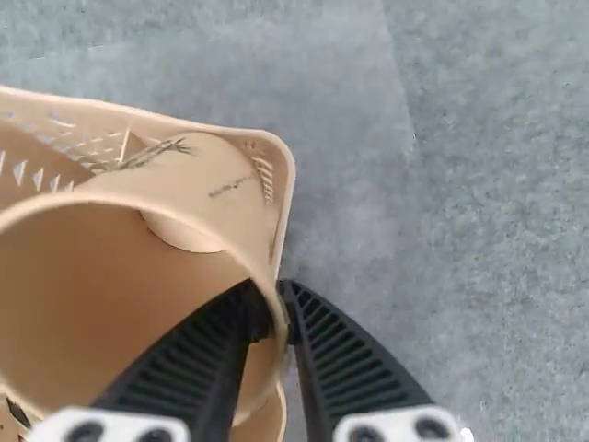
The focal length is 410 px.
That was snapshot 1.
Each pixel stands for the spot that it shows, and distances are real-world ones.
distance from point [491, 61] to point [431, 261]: 17.3 centimeters.
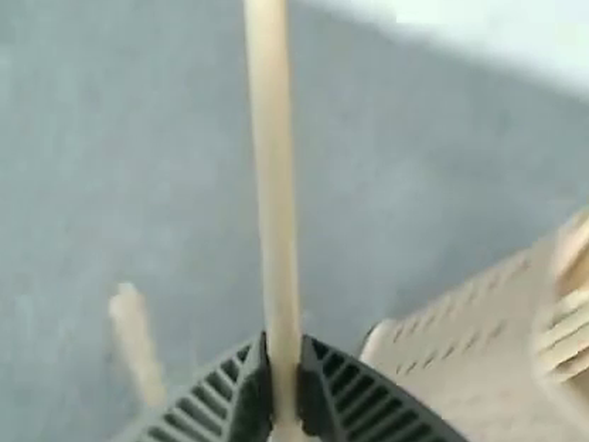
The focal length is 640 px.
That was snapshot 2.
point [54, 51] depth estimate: 35.7 centimeters.
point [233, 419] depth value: 10.1 centimeters.
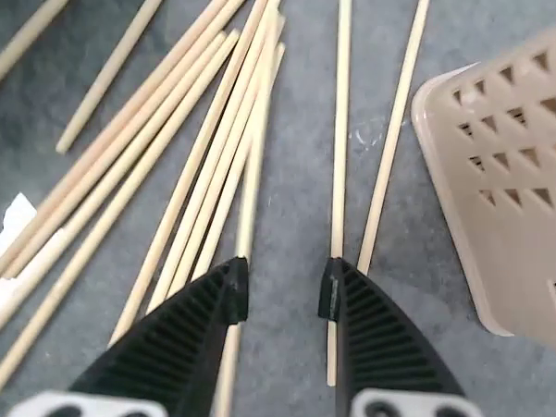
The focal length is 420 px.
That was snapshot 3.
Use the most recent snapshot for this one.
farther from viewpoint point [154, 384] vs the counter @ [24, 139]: The counter @ [24, 139].
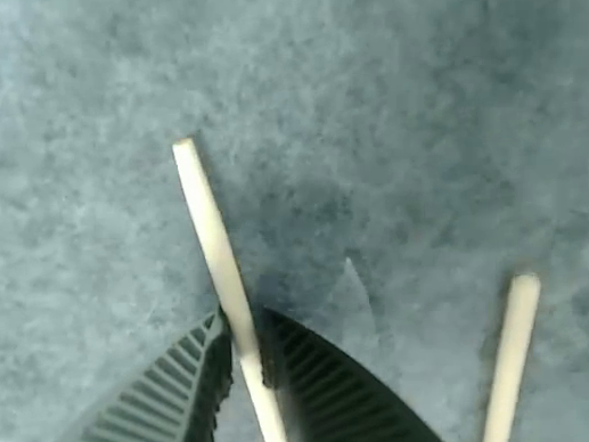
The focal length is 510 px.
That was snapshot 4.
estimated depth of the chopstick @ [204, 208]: 10.1 centimeters.
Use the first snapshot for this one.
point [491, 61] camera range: 34.2 centimeters.
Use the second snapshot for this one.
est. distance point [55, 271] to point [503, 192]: 28.7 centimeters.
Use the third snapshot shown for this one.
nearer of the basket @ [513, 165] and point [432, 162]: The basket @ [513, 165].
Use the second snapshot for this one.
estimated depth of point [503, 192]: 43.3 centimeters.
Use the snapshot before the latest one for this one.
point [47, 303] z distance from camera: 18.4 centimeters.
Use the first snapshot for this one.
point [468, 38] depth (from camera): 34.4 centimeters.
